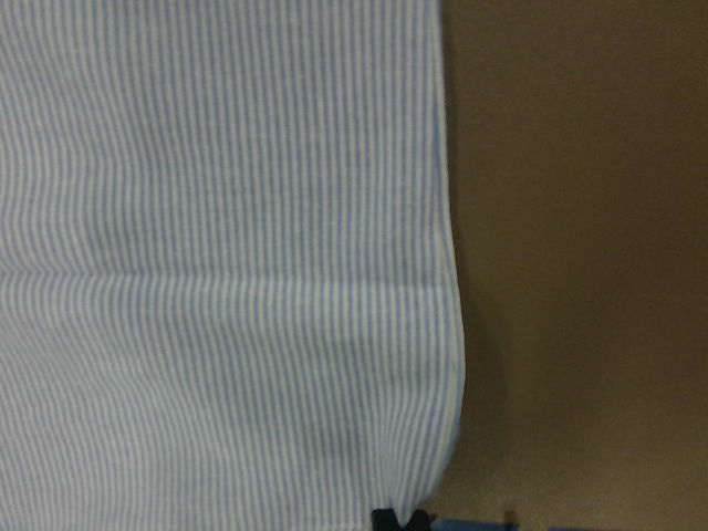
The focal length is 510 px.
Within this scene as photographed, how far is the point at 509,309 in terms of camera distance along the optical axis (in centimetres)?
14.1

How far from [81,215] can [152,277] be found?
0.084 ft

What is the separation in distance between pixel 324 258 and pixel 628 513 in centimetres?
11.9

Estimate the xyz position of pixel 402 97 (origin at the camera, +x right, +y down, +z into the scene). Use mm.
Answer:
(12, -42, 129)

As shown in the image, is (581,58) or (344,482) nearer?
(581,58)

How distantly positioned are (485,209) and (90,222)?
10.8cm

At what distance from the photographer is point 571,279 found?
13.8 cm

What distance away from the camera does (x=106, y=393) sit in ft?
0.513

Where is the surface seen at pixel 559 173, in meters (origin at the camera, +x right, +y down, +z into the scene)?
(0.052, -0.023, 0.131)

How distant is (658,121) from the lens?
0.126 meters

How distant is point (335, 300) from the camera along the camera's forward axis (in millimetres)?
141

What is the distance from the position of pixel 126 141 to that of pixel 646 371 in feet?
0.513

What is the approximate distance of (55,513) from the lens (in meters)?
0.170

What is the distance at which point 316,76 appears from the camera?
0.130m

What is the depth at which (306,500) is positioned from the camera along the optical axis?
0.159m

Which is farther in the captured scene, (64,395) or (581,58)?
(64,395)

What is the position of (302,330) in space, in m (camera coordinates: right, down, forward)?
(-0.015, 0.018, 0.142)

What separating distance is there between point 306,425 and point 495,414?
0.056 m

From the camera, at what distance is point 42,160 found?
141 mm

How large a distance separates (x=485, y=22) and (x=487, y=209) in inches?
1.80

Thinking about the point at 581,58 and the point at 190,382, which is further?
the point at 190,382
